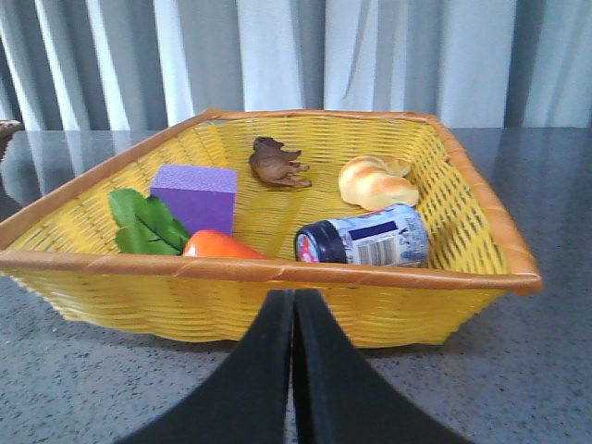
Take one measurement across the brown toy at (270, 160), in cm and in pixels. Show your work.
Real span: about 6.2 cm
Edges: (249, 159), (300, 162)
Span in the image = sqrt((300 - 249)^2 + (162 - 159)^2) = 51 px
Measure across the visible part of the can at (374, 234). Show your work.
Real span: about 8.5 cm
Edges: (297, 232), (427, 236)
Span in the image = sqrt((427 - 297)^2 + (236 - 232)^2) = 130 px
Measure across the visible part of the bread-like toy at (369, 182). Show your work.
Real span: about 6.7 cm
Edges: (338, 186), (405, 178)
Span in the image = sqrt((405 - 338)^2 + (186 - 178)^2) = 67 px
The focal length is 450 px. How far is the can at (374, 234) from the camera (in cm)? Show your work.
Depth = focal length * real span / span in the image = 450 * 8.5 / 130 = 29.4 cm
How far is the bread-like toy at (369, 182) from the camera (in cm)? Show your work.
Depth = focal length * real span / span in the image = 450 * 6.7 / 67 = 45.0 cm
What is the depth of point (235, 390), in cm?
6.9
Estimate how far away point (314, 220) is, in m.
0.421
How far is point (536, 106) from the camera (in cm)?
70.4
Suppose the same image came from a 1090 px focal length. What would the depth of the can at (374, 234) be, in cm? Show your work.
Depth = focal length * real span / span in the image = 1090 * 8.5 / 130 = 71.3 cm
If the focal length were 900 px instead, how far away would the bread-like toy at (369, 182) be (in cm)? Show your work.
Depth = focal length * real span / span in the image = 900 * 6.7 / 67 = 90.0 cm
